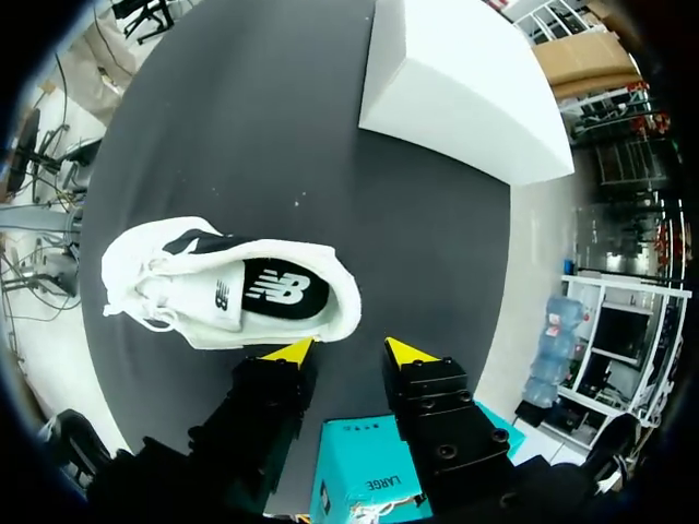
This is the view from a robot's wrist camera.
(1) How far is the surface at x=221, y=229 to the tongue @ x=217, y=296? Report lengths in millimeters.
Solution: 106 millimeters
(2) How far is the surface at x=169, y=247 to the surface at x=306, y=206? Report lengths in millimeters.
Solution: 152 millimeters
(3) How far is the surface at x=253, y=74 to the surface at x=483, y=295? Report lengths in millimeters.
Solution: 480 millimeters
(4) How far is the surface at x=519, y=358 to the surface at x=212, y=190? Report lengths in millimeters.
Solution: 2337 millimeters
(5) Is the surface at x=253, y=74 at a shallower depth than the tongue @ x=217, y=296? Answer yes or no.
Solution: no
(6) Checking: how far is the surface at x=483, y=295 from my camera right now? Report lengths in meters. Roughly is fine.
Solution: 0.33 meters
